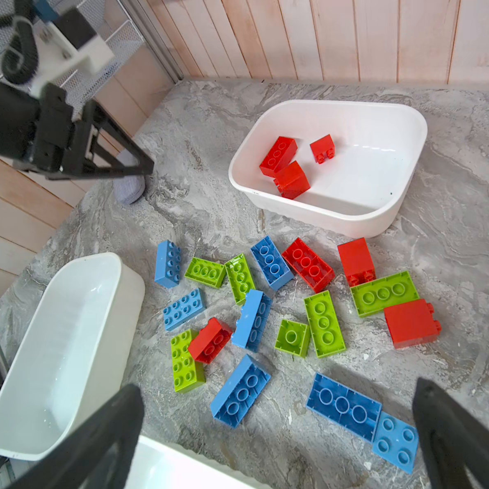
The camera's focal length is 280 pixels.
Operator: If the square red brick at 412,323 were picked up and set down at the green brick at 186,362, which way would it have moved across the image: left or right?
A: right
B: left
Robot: B
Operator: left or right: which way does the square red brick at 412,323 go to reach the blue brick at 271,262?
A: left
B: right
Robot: A
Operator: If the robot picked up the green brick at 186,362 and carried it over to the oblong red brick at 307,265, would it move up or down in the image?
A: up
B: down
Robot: A
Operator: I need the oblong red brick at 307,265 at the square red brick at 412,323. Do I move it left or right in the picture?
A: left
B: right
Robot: B
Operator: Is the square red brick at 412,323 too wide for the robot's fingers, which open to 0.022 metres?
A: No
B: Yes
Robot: B
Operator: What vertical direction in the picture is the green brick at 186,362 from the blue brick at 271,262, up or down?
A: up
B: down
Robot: B
